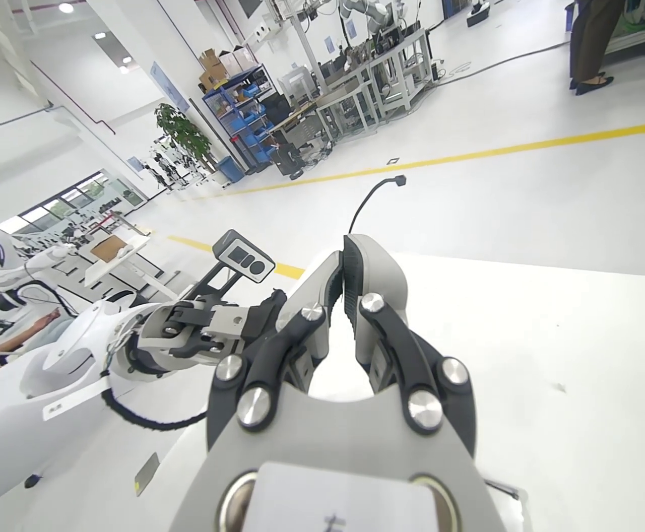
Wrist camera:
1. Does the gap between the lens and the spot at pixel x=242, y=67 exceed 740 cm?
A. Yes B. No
B
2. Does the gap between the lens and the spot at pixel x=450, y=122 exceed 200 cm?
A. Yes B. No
A
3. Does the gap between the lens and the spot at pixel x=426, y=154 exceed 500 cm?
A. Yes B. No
B
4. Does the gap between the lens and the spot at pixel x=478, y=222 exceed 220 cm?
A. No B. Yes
A
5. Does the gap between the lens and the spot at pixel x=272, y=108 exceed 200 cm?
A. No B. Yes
B
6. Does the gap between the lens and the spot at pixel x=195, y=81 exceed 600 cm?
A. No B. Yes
A
